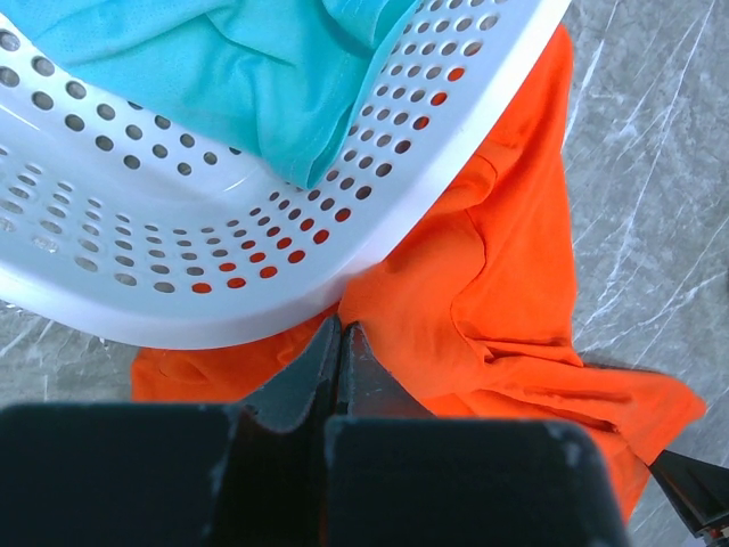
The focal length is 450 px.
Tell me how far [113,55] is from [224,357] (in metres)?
0.140

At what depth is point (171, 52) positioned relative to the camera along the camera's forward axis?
0.560ft

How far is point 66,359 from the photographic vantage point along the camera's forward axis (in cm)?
20.3

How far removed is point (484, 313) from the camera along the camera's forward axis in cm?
30.5

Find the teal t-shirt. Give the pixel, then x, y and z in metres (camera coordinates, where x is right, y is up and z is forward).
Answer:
(262, 68), at (-0.043, 0.088, 0.188)

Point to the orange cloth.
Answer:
[501, 285]

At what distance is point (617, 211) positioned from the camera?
35.0 centimetres

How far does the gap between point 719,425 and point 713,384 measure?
98mm

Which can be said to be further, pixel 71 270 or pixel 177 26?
pixel 177 26

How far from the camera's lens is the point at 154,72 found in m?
0.172

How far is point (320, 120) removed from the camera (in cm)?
19.9

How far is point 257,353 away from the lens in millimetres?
232

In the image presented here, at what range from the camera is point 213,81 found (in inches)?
7.20

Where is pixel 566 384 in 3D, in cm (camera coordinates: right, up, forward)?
(16.8, -8.9, 36.5)

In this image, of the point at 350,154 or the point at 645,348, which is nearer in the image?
the point at 350,154

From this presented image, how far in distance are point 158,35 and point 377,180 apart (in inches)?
3.89

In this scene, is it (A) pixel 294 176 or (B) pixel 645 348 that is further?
(B) pixel 645 348

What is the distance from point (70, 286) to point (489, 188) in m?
0.213

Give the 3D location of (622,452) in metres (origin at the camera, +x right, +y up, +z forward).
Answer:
(0.269, -0.183, 0.458)
